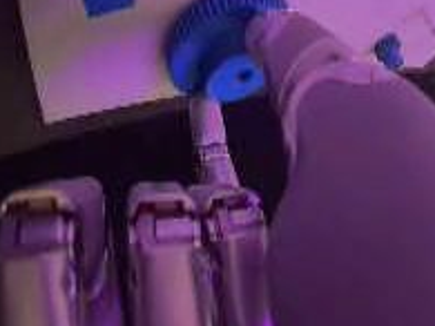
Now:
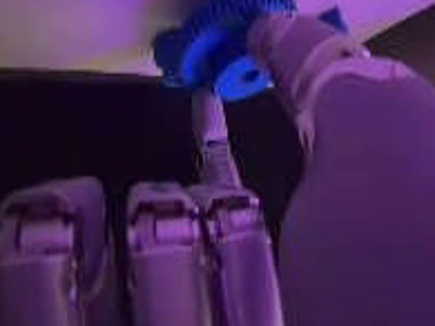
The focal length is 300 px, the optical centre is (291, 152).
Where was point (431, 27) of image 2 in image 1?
out of view
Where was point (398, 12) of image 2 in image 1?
out of view
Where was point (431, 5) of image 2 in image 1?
out of view
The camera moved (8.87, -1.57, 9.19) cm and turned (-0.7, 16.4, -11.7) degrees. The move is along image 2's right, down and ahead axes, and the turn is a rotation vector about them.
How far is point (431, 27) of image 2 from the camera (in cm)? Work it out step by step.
In image 1: out of view, so can't triangulate
Depth ≈ 26.3 cm
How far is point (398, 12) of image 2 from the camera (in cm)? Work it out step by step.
In image 1: out of view, so can't triangulate
Depth ≈ 21.1 cm
